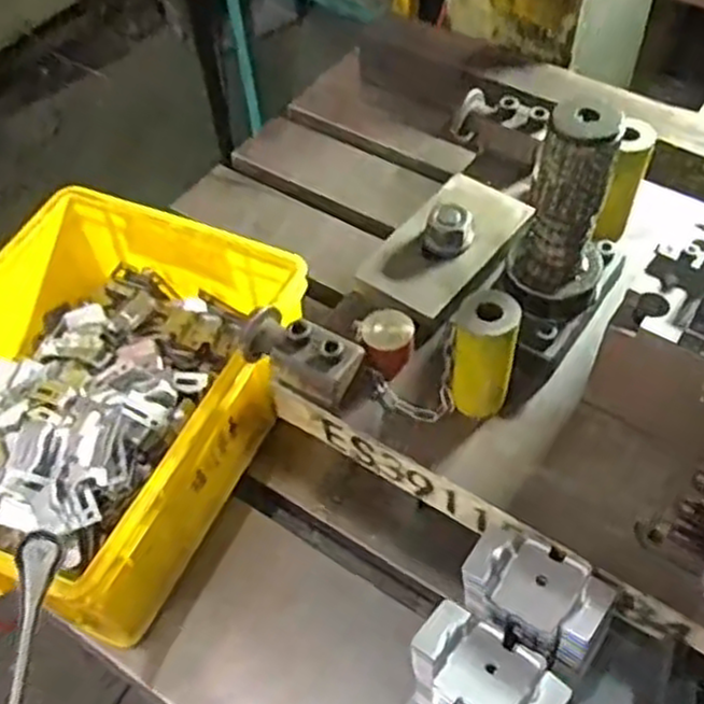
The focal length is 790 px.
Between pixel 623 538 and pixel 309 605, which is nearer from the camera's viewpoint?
pixel 623 538

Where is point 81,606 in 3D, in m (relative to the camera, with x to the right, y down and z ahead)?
(-0.182, 0.172, 0.521)

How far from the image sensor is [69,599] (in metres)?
0.510

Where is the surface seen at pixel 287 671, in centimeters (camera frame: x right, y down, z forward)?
(-5.1, 25.5, 61.2)

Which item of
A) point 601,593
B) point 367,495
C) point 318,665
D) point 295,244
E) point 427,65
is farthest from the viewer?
point 427,65

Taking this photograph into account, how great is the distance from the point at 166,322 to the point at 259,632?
302 millimetres

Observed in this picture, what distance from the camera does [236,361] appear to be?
2.014 feet

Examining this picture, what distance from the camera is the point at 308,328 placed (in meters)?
0.576

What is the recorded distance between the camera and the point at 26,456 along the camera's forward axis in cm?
59.5

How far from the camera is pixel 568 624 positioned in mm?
462

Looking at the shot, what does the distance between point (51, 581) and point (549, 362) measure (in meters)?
0.380

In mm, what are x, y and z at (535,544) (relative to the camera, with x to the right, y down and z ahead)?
(121, 127, 508)

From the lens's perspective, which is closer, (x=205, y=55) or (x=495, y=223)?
(x=495, y=223)

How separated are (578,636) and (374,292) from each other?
310 millimetres

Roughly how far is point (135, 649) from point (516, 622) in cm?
30.5

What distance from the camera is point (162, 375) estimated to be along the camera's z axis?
2.302 ft

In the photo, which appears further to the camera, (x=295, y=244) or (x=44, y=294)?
(x=295, y=244)

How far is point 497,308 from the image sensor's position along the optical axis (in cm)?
51.3

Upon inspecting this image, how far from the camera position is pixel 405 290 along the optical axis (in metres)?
0.639

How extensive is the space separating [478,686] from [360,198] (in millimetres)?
644

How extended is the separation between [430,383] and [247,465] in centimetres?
20.0

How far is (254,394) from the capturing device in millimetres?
679

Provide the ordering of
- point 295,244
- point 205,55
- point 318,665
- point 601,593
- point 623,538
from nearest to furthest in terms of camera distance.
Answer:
point 601,593, point 623,538, point 318,665, point 295,244, point 205,55
